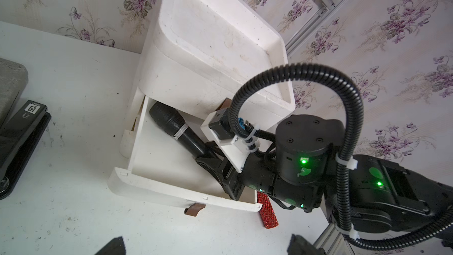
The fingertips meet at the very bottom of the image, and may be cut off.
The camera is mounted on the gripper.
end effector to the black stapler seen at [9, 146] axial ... 15 cm.
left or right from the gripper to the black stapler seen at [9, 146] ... Left.
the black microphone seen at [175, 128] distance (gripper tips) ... 21 cm.
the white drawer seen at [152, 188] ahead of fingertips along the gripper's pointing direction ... 11 cm.
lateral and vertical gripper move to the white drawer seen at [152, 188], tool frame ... 7 cm left; 5 cm down.
